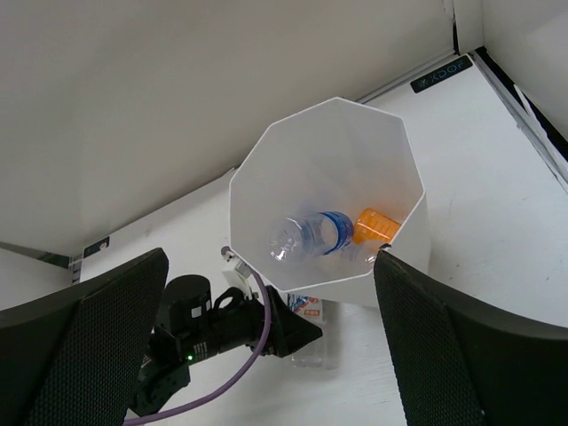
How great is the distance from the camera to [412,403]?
10.4cm

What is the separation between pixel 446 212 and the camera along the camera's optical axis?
0.568 metres

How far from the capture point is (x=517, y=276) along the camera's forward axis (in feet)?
1.598

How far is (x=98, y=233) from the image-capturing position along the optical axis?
3.222 ft

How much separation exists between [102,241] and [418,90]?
910 mm

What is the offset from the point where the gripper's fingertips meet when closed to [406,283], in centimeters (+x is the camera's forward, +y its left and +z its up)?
(-4.0, -4.5, -0.4)

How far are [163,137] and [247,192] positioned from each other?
40.0cm

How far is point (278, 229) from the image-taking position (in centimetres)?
44.9

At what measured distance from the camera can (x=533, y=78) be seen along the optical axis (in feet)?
1.847

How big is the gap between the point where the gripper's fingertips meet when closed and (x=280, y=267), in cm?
25.7

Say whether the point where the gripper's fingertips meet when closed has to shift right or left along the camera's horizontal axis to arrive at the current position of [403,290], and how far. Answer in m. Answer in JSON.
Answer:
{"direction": "right", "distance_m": 0.045}

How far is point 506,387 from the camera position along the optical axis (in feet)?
0.199

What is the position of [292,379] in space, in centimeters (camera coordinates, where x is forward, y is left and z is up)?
(58.8, -1.4, -27.4)

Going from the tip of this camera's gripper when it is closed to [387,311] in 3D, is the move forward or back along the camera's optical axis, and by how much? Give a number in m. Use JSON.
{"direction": "back", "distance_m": 0.020}

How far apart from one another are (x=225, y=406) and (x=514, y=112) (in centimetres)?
72.2

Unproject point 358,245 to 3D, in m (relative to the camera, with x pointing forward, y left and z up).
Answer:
(0.594, -0.127, -0.046)

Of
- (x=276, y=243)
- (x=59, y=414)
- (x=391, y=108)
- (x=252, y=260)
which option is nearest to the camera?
(x=59, y=414)

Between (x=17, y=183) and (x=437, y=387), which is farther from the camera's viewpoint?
(x=17, y=183)

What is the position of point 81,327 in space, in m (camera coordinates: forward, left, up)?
(0.088, 0.052, -0.028)

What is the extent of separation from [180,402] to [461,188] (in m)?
0.651

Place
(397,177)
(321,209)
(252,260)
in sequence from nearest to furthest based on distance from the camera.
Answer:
(252,260) → (397,177) → (321,209)

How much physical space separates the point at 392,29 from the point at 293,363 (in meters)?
0.620

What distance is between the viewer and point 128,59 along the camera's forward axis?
1.873ft

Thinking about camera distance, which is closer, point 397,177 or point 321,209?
point 397,177

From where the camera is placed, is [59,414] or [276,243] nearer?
[59,414]

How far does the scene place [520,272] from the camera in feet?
1.600
